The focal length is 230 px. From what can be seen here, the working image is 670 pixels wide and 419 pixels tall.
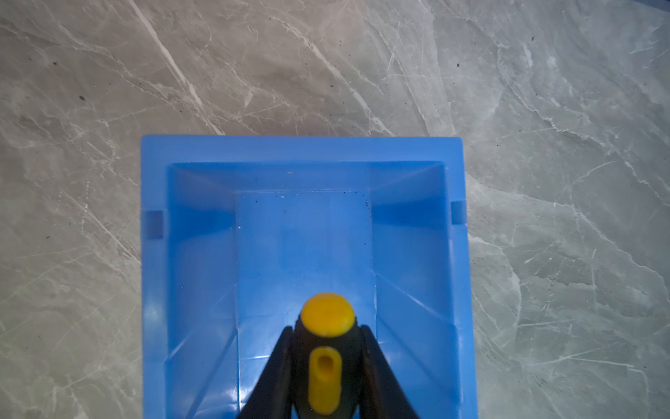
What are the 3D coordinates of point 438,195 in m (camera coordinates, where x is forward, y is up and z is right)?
(0.125, 0.005, 0.058)

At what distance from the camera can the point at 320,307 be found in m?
0.08

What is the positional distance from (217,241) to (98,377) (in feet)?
0.52

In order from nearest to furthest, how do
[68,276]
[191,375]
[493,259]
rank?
[191,375] → [68,276] → [493,259]

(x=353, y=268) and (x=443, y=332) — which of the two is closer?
(x=443, y=332)

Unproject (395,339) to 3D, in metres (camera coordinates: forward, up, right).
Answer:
(0.184, -0.098, 0.053)

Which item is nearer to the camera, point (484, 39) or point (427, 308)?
point (427, 308)

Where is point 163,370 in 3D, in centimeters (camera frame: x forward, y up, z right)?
(9.8, -6.5, -6.9)

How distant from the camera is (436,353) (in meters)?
0.13

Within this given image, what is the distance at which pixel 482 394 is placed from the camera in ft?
0.79

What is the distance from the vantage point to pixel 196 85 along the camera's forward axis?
0.21m

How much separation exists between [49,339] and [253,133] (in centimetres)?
22.5

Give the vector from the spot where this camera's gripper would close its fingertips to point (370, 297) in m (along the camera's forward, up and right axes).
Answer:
(0.129, -0.031, 0.041)

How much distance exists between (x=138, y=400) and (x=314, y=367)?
0.736ft

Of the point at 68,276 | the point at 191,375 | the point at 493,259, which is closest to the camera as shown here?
the point at 191,375

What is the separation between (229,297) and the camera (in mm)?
186

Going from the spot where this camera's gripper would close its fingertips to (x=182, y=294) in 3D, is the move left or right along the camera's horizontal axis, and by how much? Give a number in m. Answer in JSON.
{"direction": "left", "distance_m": 0.069}

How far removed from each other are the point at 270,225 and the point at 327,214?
5.3cm

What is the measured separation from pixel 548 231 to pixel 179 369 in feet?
1.14

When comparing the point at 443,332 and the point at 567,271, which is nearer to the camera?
the point at 443,332

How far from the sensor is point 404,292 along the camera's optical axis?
0.17 metres

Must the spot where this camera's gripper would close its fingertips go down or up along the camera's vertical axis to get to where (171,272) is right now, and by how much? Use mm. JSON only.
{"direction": "up", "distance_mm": 23}

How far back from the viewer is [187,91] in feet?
0.68

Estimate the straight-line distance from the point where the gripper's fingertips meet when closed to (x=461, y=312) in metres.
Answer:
0.07

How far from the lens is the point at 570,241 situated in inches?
10.27

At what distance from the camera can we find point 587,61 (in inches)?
10.77

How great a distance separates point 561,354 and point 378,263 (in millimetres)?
232
